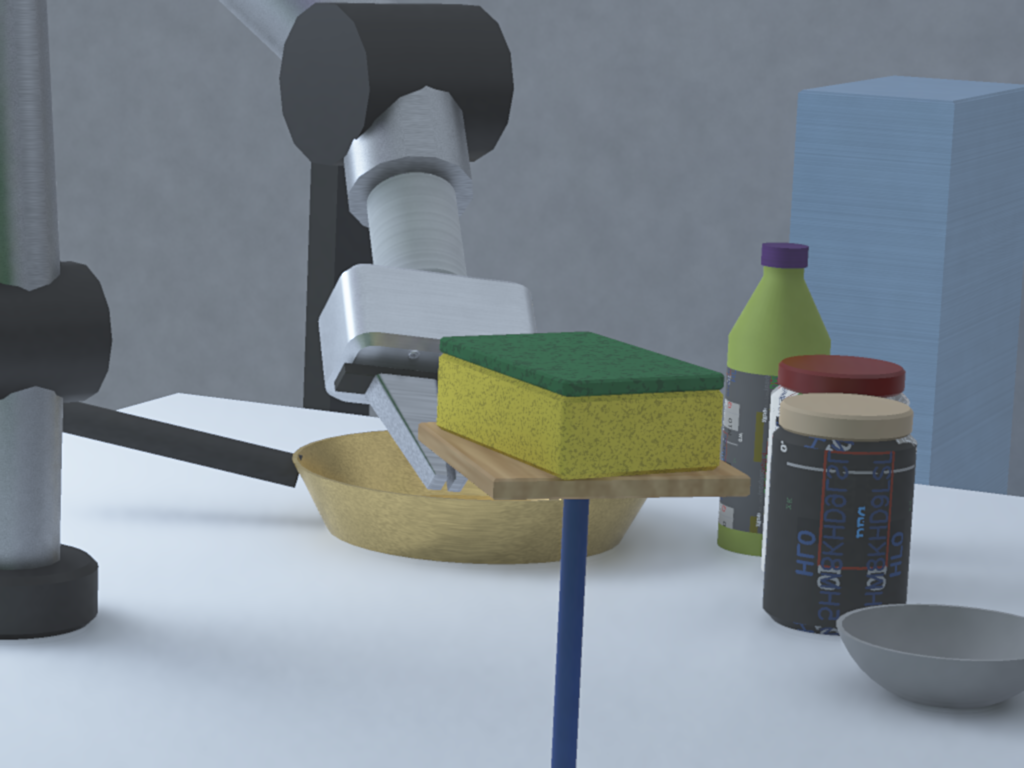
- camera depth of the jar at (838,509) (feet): 5.7
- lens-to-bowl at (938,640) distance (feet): 5.5
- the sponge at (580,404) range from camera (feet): 3.6
